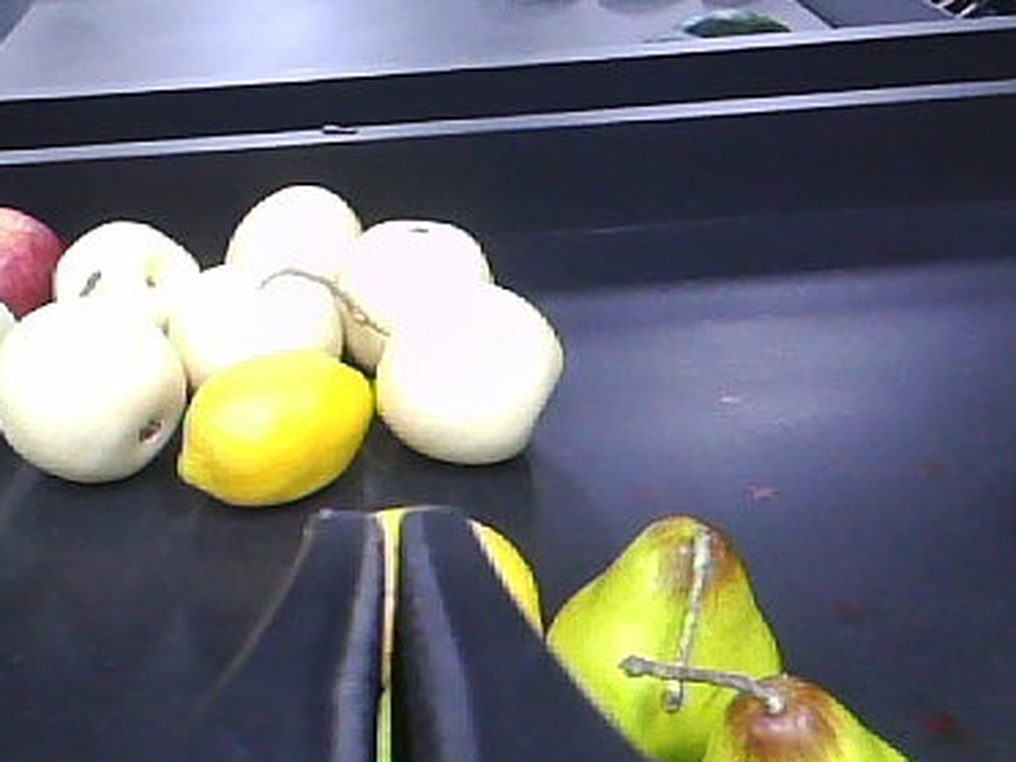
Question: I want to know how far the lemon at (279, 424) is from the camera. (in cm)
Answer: approximately 58 cm

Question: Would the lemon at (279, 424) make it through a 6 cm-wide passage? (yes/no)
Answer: no

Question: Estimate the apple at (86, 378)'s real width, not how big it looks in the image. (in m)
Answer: approximately 0.08 m

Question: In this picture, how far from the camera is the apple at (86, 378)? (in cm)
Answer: approximately 60 cm

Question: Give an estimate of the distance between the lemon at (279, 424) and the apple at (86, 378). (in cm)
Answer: approximately 9 cm

